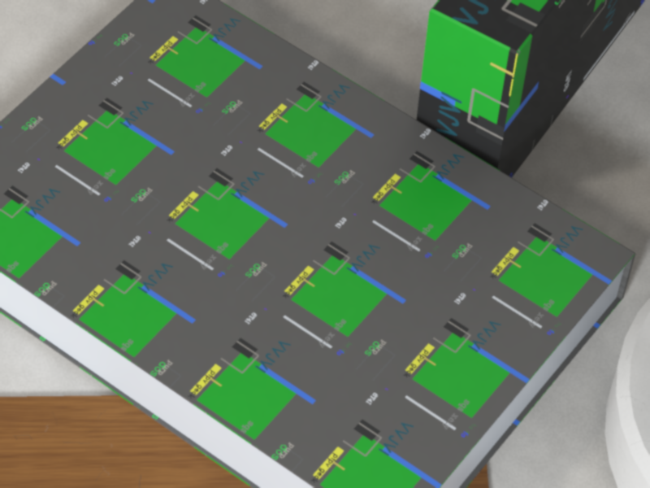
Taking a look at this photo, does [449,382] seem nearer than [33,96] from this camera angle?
Yes

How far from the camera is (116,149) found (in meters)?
0.819

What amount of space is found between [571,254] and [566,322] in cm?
3.0

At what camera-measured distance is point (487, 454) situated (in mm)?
783

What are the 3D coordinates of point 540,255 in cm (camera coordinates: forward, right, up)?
(79.9, 7.9, -0.4)

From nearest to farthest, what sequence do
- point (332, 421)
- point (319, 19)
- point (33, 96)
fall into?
point (332, 421) → point (33, 96) → point (319, 19)

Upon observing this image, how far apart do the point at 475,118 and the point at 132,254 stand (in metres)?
0.138

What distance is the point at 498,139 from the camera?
818 millimetres

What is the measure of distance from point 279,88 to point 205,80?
0.094ft

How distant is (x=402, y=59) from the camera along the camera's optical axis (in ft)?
2.927

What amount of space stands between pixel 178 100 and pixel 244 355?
118mm

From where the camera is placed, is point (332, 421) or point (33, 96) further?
point (33, 96)

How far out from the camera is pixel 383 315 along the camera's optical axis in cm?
78.1

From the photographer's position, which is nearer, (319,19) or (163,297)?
(163,297)

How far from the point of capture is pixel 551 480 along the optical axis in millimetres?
781

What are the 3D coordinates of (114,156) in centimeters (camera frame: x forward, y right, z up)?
(81.7, -7.8, 3.3)

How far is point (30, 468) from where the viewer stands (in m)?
0.774

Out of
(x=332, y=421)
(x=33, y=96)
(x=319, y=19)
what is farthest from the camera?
(x=319, y=19)

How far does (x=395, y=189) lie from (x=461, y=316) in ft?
0.199

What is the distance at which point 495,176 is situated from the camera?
81.9cm

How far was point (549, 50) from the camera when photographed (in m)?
0.815

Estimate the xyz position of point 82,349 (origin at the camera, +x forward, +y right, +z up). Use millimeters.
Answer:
(789, -87, -38)

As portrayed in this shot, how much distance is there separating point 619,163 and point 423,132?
87 millimetres
